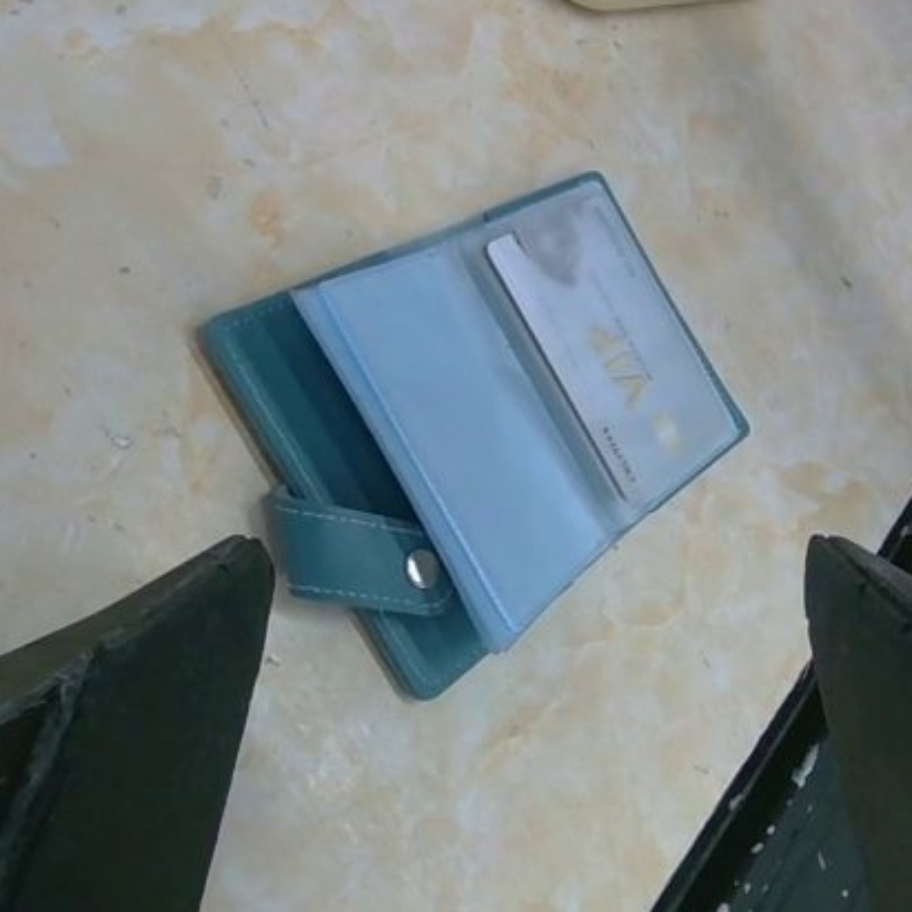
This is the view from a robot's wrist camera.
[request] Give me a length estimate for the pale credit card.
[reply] 8.8 cm
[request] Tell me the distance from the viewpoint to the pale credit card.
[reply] 29.0 cm
